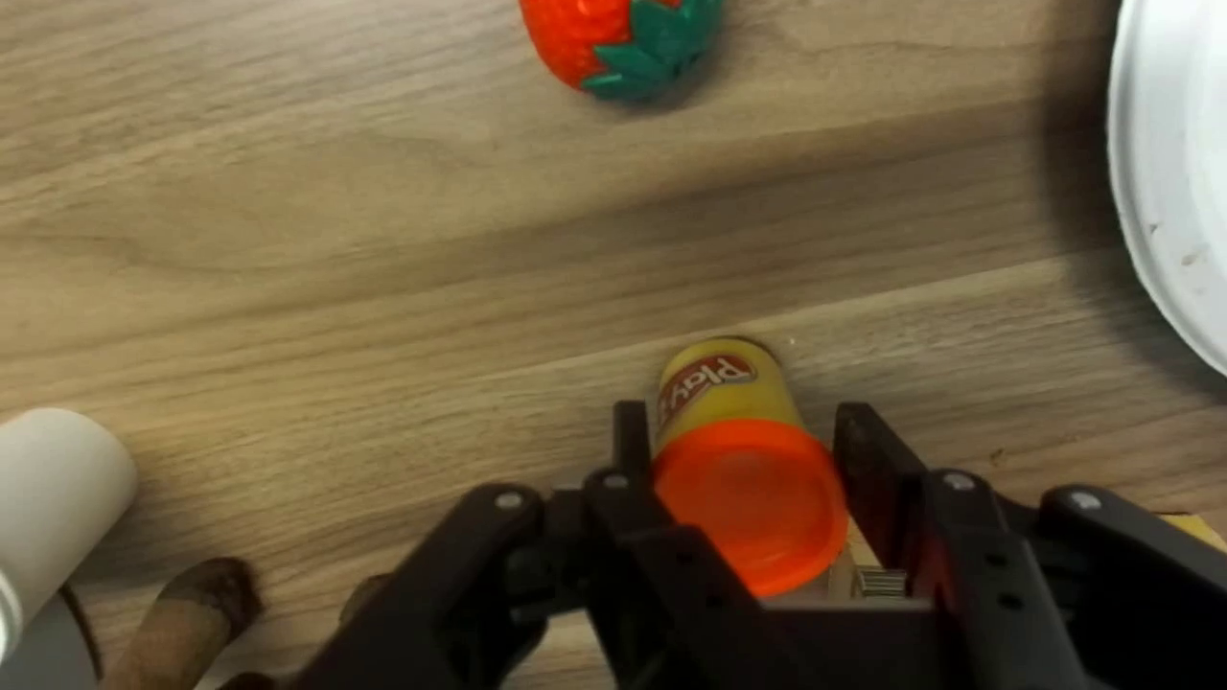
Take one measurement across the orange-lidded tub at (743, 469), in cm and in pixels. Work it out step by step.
Physical size ≈ 7.1 cm
Edges: (677, 354), (804, 584)
Size in the image = √((804 − 677)² + (584 − 354)²) = 263 px
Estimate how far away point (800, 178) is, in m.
0.186
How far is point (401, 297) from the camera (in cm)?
20.9
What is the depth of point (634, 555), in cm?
9.7
